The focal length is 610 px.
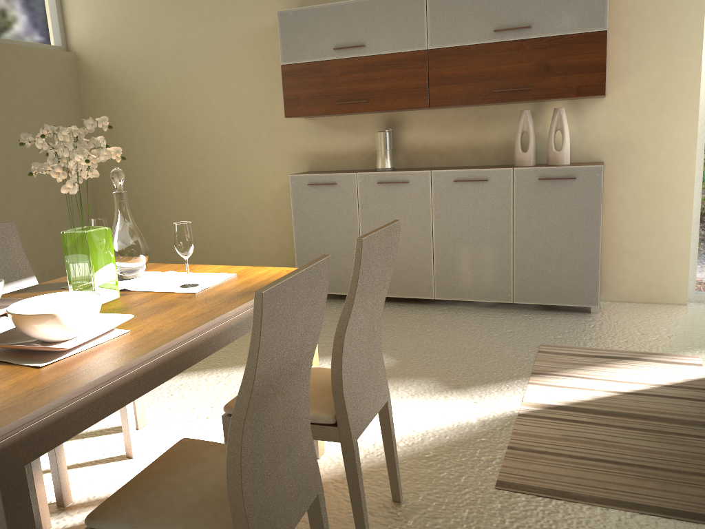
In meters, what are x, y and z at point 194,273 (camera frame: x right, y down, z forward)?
(-0.62, 0.04, 2.41)

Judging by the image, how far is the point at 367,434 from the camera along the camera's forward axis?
269cm

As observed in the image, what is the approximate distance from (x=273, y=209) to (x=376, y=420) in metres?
2.92

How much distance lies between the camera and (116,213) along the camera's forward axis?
233 cm

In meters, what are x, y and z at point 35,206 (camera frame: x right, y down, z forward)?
(-2.82, -0.52, 5.43)

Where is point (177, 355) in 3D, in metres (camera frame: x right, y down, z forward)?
(-0.47, 0.24, 1.65)

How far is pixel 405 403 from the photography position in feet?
9.78

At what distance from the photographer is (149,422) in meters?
2.93

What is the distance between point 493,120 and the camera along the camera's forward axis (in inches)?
178

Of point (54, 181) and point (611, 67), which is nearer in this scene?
point (611, 67)

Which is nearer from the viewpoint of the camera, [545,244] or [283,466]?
[283,466]

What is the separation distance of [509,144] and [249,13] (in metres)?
2.40

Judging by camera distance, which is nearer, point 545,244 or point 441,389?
point 441,389

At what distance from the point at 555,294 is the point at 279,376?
335 centimetres

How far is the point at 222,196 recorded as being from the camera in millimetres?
5531

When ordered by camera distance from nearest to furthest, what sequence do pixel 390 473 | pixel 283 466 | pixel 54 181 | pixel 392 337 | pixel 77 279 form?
pixel 283 466 < pixel 77 279 < pixel 390 473 < pixel 392 337 < pixel 54 181

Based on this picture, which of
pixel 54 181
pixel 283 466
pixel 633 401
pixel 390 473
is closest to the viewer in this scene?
pixel 283 466

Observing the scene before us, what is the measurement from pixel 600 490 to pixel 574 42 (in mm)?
2861

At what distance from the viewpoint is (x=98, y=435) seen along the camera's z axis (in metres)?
2.83

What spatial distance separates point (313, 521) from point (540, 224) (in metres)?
3.11

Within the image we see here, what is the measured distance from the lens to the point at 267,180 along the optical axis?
5.32 metres

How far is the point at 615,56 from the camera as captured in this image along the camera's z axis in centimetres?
414

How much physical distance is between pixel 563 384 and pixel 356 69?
267cm
